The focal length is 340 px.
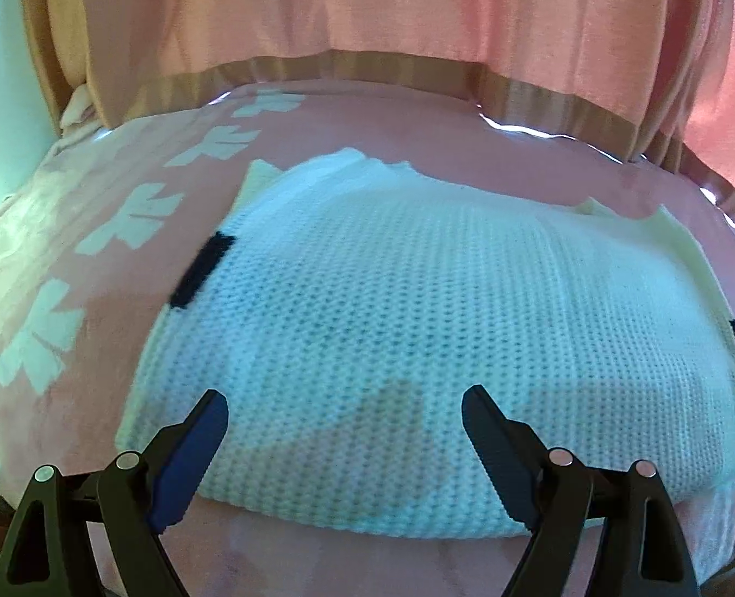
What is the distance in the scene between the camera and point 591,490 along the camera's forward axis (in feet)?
0.180

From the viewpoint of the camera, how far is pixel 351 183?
0.226m

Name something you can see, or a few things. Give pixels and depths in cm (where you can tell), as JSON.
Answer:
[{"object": "white knitted sweater", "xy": [398, 314], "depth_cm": 15.3}, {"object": "pink blanket", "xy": [45, 249]}]

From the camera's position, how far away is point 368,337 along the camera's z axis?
0.481 ft

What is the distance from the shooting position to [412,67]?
0.411 metres

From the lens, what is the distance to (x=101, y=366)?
158 mm

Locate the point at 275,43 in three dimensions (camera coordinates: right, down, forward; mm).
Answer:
(-125, -371, 367)

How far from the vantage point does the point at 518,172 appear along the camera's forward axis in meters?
0.319

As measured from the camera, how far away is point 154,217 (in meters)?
0.248

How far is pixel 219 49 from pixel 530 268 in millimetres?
496

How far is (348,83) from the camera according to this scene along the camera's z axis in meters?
0.439

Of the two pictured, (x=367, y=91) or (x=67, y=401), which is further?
(x=367, y=91)

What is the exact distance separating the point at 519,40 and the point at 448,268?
0.376 meters

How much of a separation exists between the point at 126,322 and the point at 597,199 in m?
0.461

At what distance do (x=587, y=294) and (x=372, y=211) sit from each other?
0.460 ft

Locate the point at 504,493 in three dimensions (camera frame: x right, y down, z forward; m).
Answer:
(0.038, 0.053, 0.074)

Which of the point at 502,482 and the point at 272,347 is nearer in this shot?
the point at 502,482
